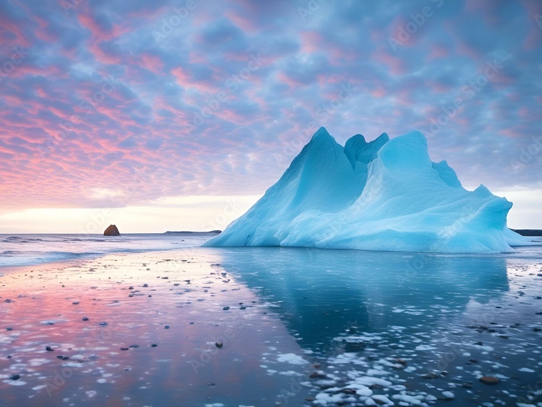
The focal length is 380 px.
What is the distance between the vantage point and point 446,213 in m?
26.8

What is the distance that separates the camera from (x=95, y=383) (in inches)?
144

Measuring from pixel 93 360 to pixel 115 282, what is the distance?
7.57 m

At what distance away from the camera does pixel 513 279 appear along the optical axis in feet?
38.1

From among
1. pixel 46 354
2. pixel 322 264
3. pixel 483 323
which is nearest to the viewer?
pixel 46 354

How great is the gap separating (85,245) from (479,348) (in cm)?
4626

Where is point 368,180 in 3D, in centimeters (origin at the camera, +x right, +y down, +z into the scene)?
(896, -209, 3510)

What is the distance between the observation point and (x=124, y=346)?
4840 mm

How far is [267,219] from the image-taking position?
36.9 meters

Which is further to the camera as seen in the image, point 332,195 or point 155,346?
point 332,195

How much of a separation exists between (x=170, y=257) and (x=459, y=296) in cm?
1862

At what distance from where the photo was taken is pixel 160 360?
4.34 m

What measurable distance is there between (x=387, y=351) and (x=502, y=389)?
4.43 feet

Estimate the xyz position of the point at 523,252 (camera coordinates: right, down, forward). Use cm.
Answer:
(1723, 337, 2626)

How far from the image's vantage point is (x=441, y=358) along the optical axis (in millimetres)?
4423

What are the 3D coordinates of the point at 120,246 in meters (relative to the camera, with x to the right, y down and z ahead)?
(-17.16, 4.86, 42.98)

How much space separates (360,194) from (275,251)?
1114 cm

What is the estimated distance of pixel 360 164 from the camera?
1600 inches

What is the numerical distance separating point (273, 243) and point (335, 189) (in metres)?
8.17

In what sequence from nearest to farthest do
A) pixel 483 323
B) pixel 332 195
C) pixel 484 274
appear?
pixel 483 323 < pixel 484 274 < pixel 332 195

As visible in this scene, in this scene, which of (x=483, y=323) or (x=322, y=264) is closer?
(x=483, y=323)

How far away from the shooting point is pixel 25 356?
4455 millimetres

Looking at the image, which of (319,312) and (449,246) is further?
(449,246)
